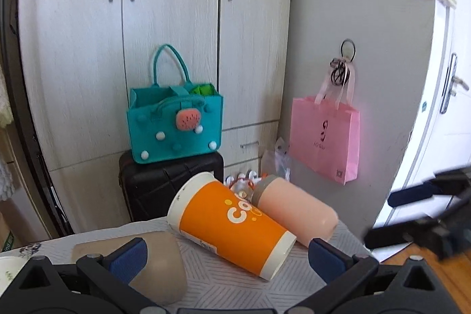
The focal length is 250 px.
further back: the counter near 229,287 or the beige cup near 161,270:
The counter.
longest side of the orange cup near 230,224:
13.9 cm.
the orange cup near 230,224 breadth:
6.7 cm.
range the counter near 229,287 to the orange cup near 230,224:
7.2 cm.
